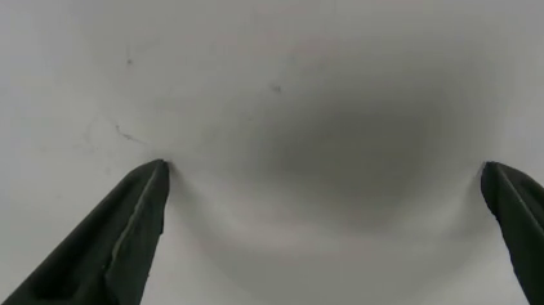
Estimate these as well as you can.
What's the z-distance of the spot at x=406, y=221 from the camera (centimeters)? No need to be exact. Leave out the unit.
15
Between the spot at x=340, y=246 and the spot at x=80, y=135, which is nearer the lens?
spot at x=80, y=135
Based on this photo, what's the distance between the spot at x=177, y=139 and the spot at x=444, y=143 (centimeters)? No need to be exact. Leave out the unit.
8
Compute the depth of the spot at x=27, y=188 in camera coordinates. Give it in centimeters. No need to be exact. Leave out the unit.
15
